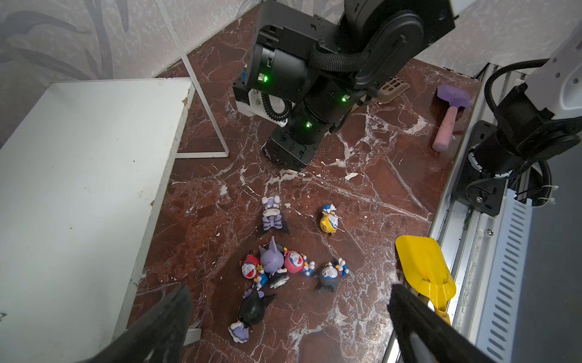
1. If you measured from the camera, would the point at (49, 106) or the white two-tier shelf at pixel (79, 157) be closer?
The white two-tier shelf at pixel (79, 157)
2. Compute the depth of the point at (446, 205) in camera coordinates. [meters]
0.359 m
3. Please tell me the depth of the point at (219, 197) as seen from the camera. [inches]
14.9 in
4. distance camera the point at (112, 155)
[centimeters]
22.3 cm
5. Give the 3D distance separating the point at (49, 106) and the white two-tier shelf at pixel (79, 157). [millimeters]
109 mm
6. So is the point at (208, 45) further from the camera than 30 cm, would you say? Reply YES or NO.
YES
